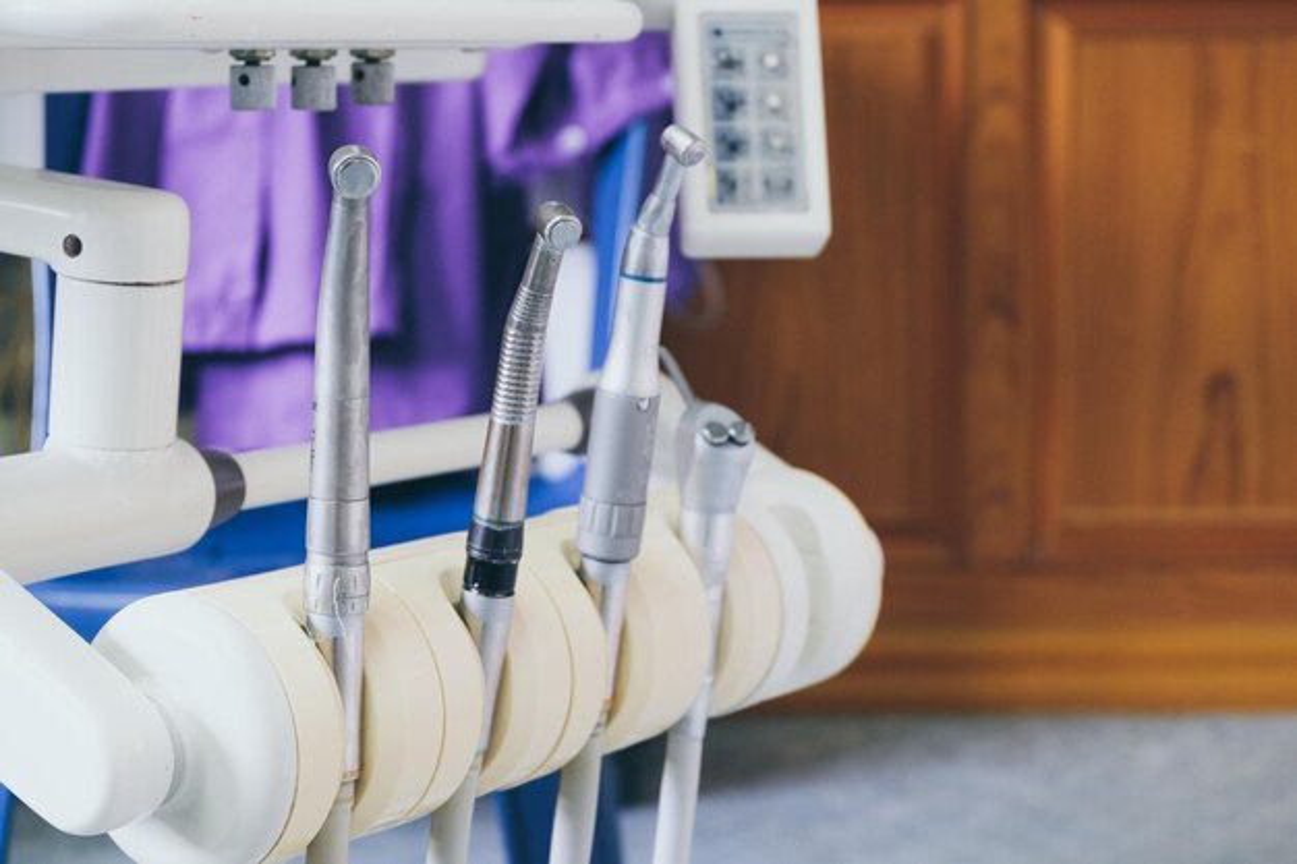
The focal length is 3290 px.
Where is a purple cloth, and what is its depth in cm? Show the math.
Position in the image: (411, 226)
Opposite edges: (187, 301), (668, 98)
Apparent span = √((668 − 187)² + (301 − 98)²) = 522 px
Physical span ≈ 30.2 cm
Distance from the camera = focal length × physical span / apparent span = 3290 × 30.2 / 522 = 190.3 cm
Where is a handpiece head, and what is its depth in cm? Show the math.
Position in the image: (713, 458)
Opposite edges: (709, 512), (715, 405)
Apparent span = √((715 − 709)² + (512 − 405)²) = 107 px
Physical span ≈ 3.6 cm
Distance from the camera = focal length × physical span / apparent span = 3290 × 3.6 / 107 = 110.7 cm
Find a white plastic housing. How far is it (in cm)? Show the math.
Position in the image: (114, 365)
Opposite edges: (106, 448), (123, 286)
Apparent span = √((123 − 106)² + (448 − 286)²) = 163 px
Physical span ≈ 5.0 cm
Distance from the camera = focal length × physical span / apparent span = 3290 × 5.0 / 163 = 100.9 cm
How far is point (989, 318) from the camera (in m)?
2.282
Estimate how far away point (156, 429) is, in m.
1.035
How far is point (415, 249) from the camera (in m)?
1.915
